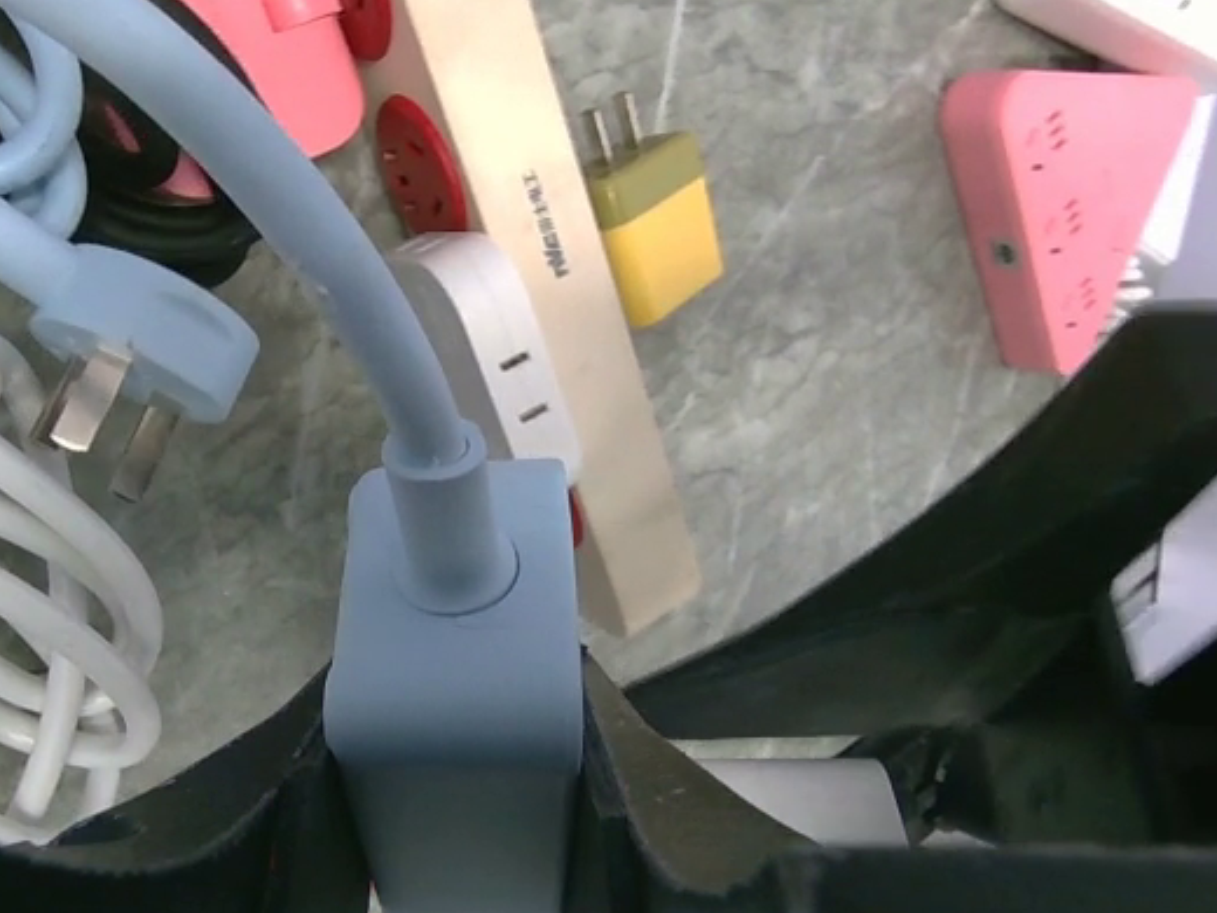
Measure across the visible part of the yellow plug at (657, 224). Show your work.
True span ≈ 6.4 cm
Edge pixels: (625, 95), (678, 306)
Span in pixels = √((678 − 625)² + (306 − 95)²) = 218 px
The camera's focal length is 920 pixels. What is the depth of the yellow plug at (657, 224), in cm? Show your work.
Distance from the camera = focal length × true span ÷ span in pixels = 920 × 6.4 ÷ 218 = 27.0 cm
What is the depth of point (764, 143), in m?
0.319
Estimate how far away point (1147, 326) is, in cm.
11.4
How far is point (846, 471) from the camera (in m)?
0.391
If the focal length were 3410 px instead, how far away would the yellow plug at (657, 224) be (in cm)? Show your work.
Distance from the camera = focal length × true span ÷ span in pixels = 3410 × 6.4 ÷ 218 = 100.1 cm
